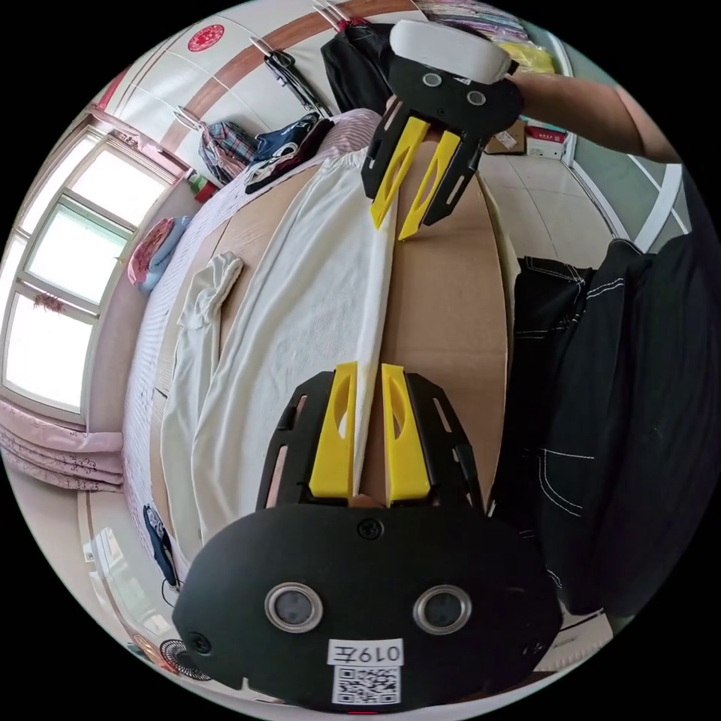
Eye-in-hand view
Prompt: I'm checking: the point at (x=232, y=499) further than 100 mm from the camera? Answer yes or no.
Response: Yes

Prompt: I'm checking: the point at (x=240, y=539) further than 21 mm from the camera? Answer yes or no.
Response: Yes

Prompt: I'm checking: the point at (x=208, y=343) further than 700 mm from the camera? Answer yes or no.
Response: No

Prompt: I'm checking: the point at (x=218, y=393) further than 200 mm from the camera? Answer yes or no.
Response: Yes

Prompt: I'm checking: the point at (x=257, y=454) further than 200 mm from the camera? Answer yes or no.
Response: Yes

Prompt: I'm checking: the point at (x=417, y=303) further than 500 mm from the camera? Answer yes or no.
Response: No

